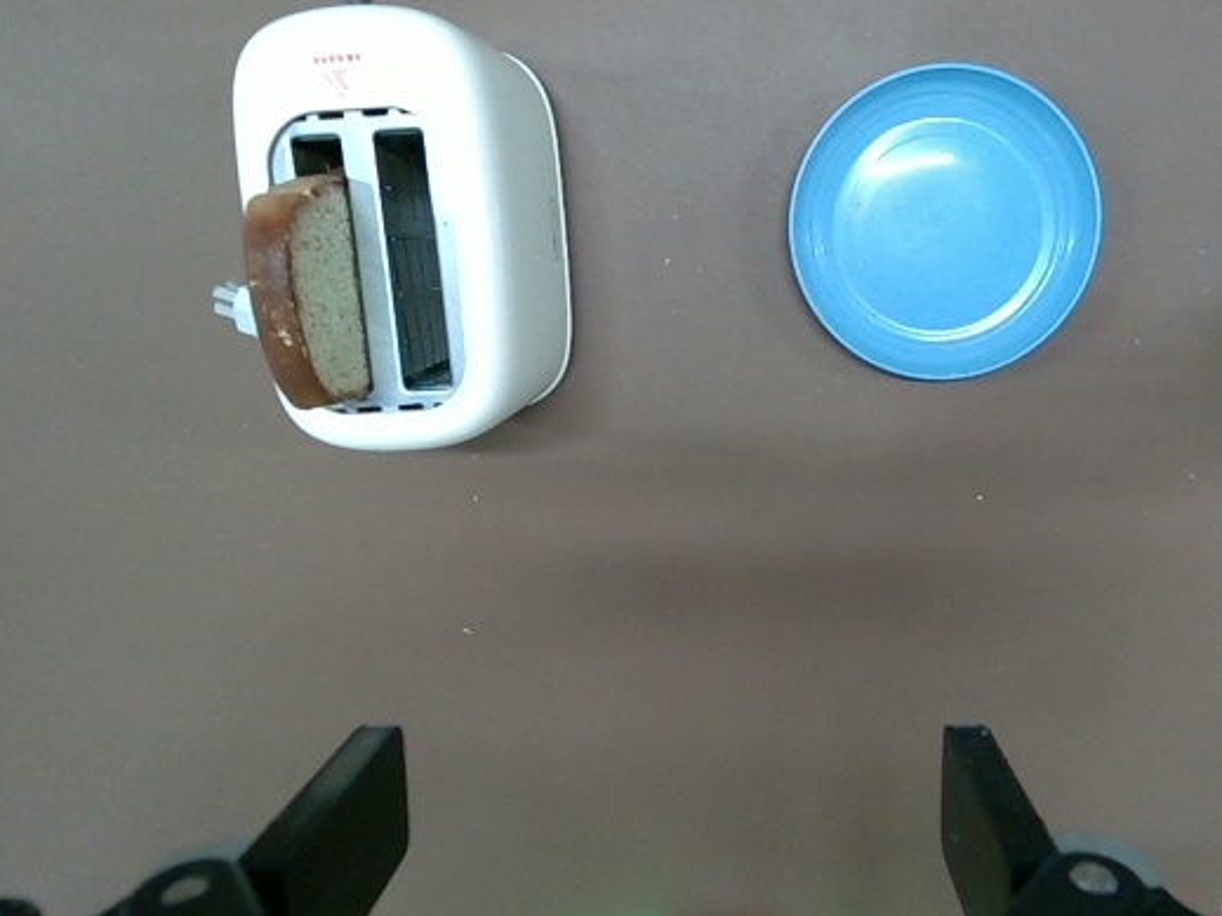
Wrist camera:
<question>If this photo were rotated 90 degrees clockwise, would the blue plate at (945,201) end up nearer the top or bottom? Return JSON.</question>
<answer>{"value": "bottom"}</answer>
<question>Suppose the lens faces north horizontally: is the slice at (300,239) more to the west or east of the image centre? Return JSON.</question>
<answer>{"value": "west"}</answer>
